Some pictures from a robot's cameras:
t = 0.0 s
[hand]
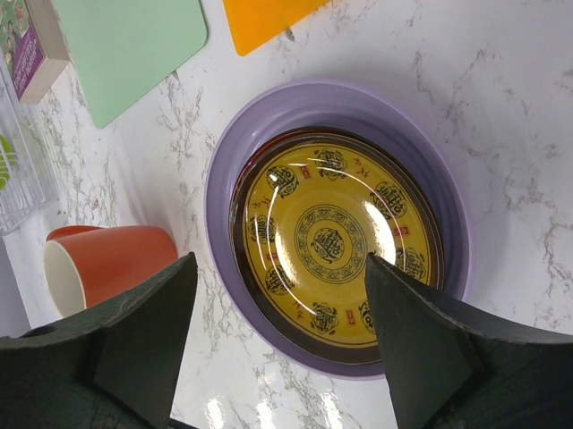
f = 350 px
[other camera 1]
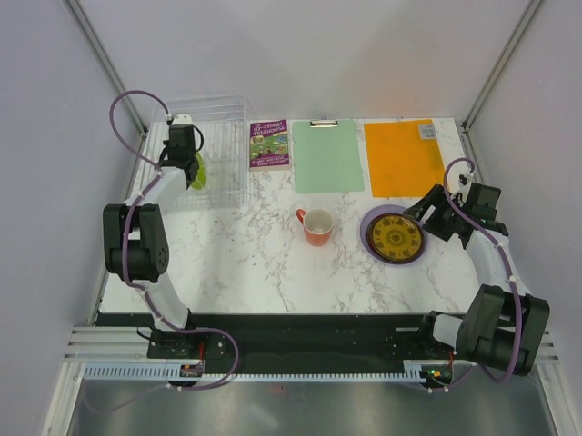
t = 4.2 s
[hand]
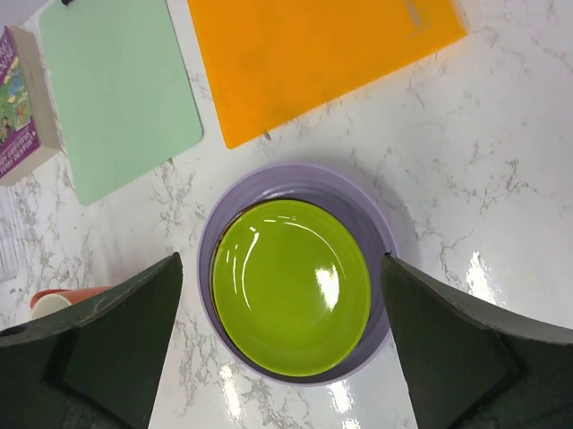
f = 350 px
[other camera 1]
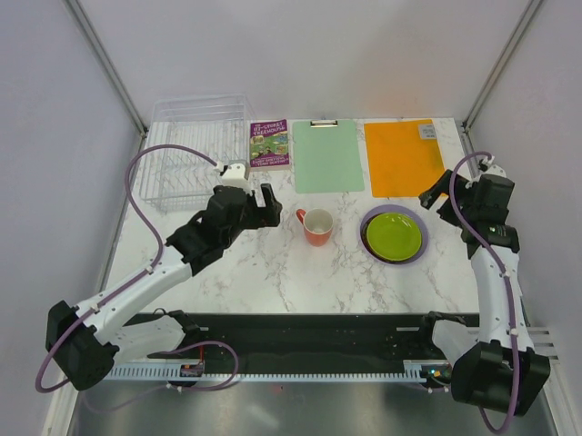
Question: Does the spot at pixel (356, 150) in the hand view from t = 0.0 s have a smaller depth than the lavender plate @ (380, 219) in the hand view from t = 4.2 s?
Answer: Yes

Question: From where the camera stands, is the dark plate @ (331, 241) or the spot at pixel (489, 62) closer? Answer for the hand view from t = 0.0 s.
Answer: The spot at pixel (489, 62)

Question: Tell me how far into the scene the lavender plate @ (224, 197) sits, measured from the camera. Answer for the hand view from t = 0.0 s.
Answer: 28.1 cm

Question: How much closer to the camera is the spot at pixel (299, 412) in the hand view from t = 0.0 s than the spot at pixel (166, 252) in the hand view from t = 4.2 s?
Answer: 9.6 cm

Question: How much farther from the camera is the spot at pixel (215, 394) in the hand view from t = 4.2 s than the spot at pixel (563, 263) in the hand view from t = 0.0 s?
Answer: 20.1 cm

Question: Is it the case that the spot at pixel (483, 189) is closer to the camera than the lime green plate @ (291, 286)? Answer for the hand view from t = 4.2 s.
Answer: Yes

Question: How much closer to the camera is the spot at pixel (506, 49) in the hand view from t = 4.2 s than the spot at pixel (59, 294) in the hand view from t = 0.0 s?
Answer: 6.4 cm

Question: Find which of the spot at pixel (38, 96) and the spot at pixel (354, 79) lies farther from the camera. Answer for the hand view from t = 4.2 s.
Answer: The spot at pixel (38, 96)

